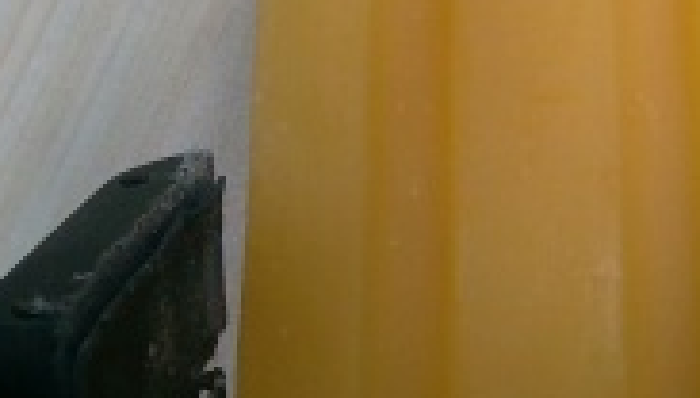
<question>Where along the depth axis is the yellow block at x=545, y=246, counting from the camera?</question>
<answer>9.5 cm</answer>
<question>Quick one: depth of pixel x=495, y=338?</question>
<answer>9.5 cm</answer>
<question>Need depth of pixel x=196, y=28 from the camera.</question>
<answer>14.2 cm</answer>
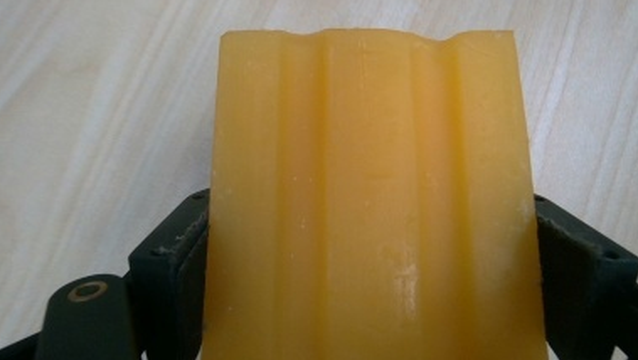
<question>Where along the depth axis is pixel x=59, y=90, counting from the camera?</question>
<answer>13.6 cm</answer>
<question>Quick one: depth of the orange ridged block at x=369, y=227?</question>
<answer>7.3 cm</answer>
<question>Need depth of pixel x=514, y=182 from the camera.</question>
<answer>7.4 cm</answer>
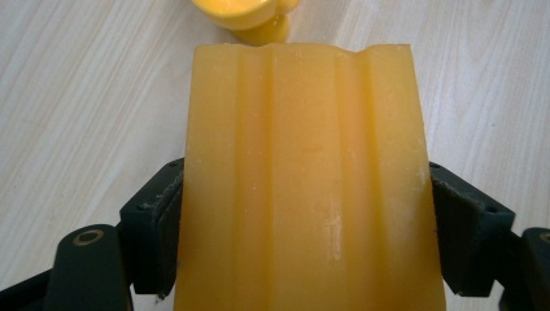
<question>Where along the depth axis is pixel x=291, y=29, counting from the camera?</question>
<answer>19.1 cm</answer>
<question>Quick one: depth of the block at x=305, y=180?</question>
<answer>7.5 cm</answer>
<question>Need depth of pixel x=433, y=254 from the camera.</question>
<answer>7.1 cm</answer>
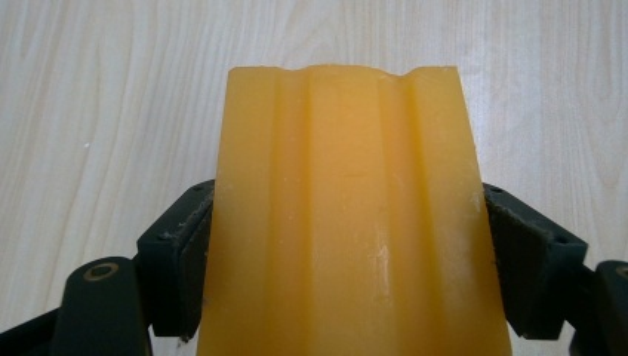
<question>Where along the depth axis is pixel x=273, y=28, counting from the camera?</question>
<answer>19.8 cm</answer>
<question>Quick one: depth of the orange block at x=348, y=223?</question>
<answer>7.5 cm</answer>
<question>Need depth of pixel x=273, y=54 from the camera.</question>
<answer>19.5 cm</answer>
